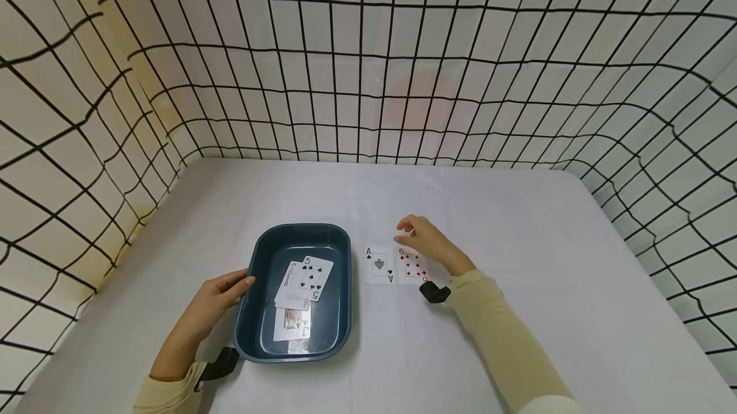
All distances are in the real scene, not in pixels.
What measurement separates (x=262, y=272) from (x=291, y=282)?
56 millimetres

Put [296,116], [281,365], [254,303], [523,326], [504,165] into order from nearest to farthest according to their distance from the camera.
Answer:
[523,326] < [281,365] < [254,303] < [296,116] < [504,165]

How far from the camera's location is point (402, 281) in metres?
0.507

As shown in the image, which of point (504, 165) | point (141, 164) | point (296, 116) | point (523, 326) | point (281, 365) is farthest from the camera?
point (504, 165)

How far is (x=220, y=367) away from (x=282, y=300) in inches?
5.15

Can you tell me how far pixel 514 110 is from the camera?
1.960ft

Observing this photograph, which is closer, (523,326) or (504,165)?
(523,326)

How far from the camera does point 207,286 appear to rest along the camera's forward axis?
401 mm

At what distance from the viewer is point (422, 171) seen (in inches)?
28.07

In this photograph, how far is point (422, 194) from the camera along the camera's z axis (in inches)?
26.07

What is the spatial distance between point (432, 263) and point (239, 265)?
1.198 ft

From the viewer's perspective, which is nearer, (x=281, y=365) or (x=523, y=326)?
(x=523, y=326)

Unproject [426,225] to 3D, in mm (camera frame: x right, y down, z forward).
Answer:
(112, 33, 486)

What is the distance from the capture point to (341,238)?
49.5cm

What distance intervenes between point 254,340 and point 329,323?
11.5 cm

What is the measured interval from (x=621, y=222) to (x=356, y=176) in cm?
60.4

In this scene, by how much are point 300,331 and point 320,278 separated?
101 mm

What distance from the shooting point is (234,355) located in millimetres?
387

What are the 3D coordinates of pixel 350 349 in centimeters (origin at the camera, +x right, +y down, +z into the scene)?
(-1.9, 24.4, 43.0)

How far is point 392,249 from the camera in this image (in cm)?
55.4

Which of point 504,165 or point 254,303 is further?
point 504,165

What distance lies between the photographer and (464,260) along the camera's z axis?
43.2 cm

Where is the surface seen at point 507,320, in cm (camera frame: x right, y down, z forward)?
(19.2, 16.4, 36.7)
